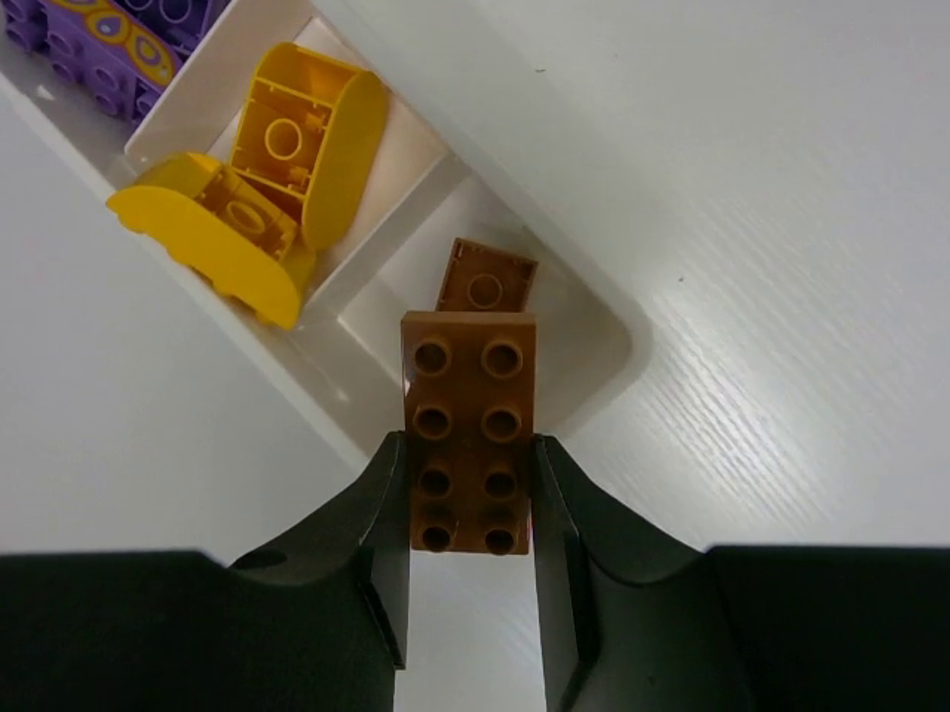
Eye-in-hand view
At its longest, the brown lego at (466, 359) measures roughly fifty-eight millimetres.
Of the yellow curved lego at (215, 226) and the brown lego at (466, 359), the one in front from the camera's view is the brown lego.
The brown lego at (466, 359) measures twenty-nine millimetres across.
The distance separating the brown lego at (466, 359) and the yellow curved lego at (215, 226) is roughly ninety-five millimetres.
